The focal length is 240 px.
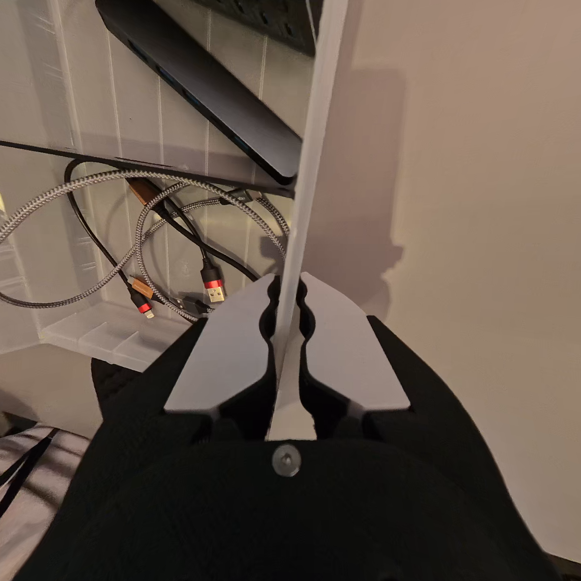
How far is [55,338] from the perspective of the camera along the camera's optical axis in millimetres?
205

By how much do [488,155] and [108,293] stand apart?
0.311 metres

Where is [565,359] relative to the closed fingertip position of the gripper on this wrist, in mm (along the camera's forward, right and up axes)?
(23, 191, -54)

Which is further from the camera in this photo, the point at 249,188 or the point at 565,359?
the point at 565,359

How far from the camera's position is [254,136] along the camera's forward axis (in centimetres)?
14.3

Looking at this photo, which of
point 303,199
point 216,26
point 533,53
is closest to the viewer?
point 303,199

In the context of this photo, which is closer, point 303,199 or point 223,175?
point 303,199

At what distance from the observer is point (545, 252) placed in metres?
0.147

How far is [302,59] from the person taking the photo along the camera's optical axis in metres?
0.137

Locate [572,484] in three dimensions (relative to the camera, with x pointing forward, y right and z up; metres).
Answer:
(0.204, 0.236, -0.162)

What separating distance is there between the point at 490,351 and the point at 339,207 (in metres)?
0.151

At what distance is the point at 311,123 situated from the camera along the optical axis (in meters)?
0.079

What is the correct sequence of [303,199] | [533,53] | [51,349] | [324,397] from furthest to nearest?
1. [51,349]
2. [533,53]
3. [303,199]
4. [324,397]

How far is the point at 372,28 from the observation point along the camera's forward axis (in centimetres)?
12.6

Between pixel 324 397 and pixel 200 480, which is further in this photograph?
pixel 324 397

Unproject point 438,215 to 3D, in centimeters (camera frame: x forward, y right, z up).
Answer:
(15.2, 9.2, 4.7)

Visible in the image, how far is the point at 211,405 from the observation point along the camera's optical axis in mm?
65

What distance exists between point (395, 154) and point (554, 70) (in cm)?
7.5

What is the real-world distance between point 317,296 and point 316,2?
4.82 inches

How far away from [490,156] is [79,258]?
0.314m

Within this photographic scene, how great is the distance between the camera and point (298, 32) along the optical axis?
0.117 metres

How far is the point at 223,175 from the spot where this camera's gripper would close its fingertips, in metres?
0.089

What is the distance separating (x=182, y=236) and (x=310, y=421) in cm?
21.0

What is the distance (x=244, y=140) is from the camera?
5.61 inches

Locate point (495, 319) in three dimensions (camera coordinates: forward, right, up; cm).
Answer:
(16.8, 14.1, -2.0)

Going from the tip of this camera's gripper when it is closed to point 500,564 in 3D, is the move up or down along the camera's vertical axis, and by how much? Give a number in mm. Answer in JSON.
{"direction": "down", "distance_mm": 49}

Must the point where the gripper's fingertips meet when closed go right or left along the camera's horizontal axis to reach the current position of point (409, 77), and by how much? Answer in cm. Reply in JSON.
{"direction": "right", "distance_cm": 6.5}
